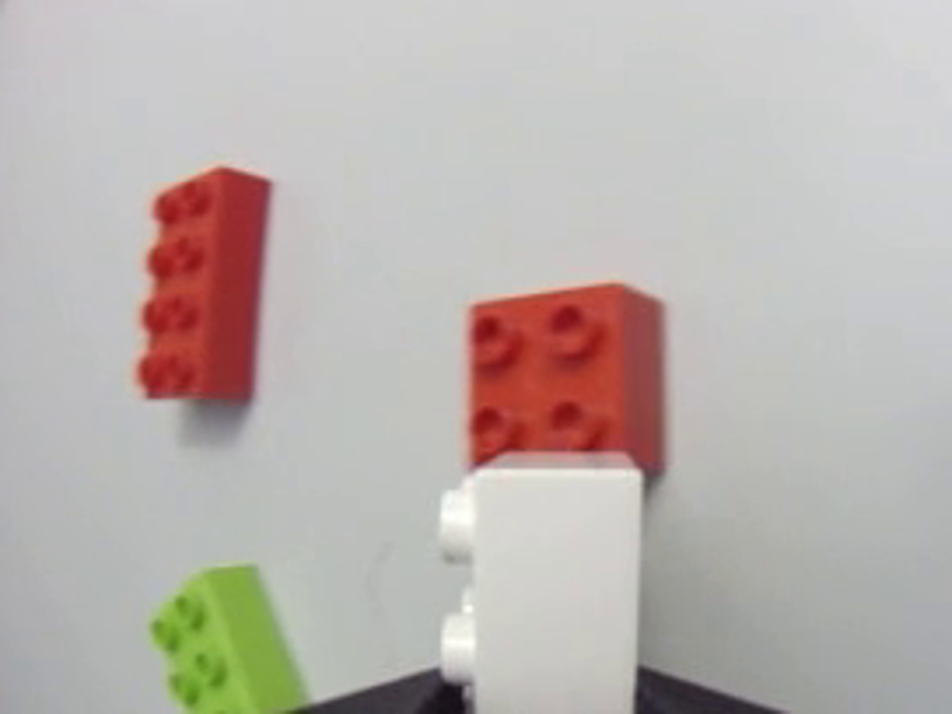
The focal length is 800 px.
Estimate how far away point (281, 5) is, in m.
0.210
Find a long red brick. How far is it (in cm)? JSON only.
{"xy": [204, 281], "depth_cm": 19.3}
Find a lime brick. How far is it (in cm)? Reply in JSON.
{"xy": [225, 645], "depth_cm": 18.7}
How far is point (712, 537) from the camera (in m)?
0.140
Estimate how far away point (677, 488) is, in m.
0.143
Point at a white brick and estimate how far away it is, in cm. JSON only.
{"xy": [544, 603], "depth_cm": 9.9}
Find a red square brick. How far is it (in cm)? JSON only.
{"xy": [568, 372], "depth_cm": 13.3}
